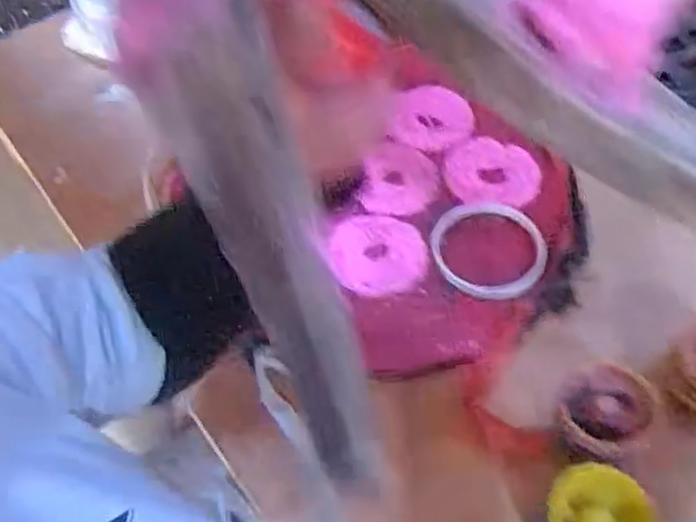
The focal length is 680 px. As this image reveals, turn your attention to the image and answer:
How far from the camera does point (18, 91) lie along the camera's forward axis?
755mm

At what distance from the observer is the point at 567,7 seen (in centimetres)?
19.4

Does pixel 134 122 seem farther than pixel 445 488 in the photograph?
Yes

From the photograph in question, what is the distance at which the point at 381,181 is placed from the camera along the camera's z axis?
604 mm

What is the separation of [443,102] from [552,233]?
0.167 m

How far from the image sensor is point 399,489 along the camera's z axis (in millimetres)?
464

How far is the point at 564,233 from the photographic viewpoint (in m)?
0.586

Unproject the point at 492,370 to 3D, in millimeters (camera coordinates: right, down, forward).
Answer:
(106, 80, 500)

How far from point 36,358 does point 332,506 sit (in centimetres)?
23.2

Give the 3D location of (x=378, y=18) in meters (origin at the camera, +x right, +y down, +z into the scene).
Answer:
(0.009, -0.076, 0.214)

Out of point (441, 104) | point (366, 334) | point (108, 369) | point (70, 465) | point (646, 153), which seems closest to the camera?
point (646, 153)

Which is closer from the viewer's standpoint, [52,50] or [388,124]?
[388,124]

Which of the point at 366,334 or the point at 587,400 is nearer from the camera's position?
the point at 587,400

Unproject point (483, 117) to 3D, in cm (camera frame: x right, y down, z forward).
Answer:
(13.5, -14.2, 67.6)

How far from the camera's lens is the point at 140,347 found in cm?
38.2

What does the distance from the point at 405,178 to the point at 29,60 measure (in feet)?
1.486

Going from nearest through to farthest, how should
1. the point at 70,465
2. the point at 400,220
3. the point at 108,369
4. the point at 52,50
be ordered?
the point at 70,465
the point at 108,369
the point at 400,220
the point at 52,50

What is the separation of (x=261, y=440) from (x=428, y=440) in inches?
4.74

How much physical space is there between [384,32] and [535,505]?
34.3cm

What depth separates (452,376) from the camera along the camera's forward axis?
49.8cm

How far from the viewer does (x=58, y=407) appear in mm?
327

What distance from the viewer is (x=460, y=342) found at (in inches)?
20.12

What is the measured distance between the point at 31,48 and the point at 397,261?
0.495 m
